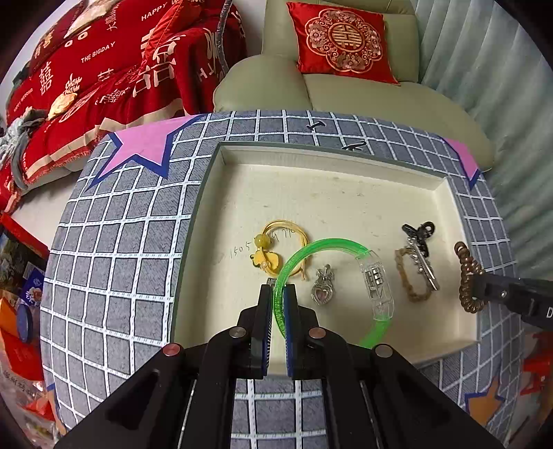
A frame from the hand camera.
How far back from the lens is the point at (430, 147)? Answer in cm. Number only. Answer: 28.5
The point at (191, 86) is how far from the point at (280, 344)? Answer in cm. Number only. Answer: 71.1
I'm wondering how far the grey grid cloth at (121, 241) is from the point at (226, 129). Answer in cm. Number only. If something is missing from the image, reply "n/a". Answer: 20.2
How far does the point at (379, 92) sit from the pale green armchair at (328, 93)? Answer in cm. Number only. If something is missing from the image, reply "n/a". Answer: 20.6
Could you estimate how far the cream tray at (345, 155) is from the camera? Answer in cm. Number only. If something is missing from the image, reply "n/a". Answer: 21.1
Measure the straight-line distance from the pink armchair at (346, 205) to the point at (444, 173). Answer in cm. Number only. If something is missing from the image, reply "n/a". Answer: n/a
